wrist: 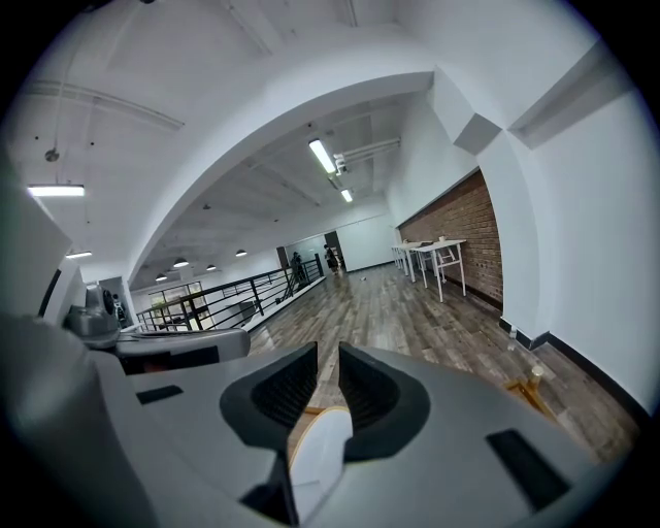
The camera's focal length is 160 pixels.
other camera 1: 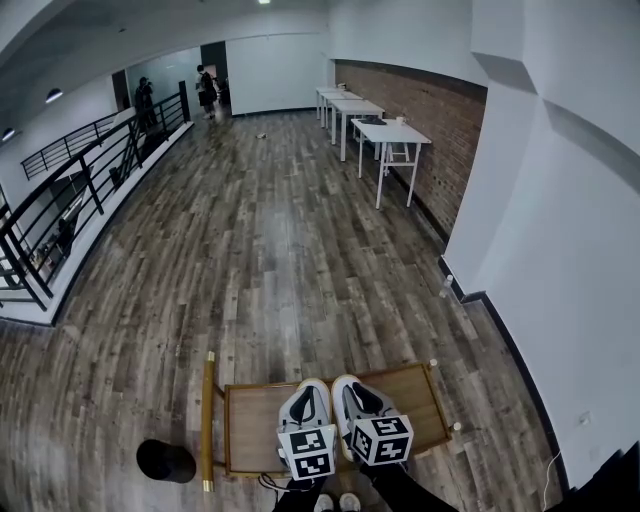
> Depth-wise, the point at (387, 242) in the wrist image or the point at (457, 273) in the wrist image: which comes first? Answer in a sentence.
The nearer one is the point at (457, 273) in the wrist image.
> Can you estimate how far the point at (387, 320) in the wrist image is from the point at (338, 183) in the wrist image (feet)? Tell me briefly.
About 11.5 ft apart.
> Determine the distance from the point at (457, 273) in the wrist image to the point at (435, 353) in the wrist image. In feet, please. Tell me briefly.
Around 5.4 ft.
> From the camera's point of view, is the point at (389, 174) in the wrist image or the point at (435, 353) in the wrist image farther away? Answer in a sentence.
The point at (389, 174) in the wrist image sits farther back.
